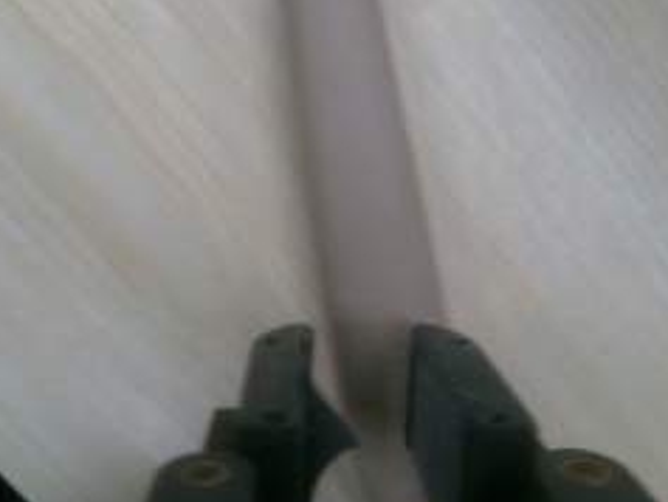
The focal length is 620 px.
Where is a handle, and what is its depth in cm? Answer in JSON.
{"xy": [370, 249], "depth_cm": 12.3}
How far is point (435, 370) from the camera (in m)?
0.087
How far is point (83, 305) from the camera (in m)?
0.132
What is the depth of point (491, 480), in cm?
7.4
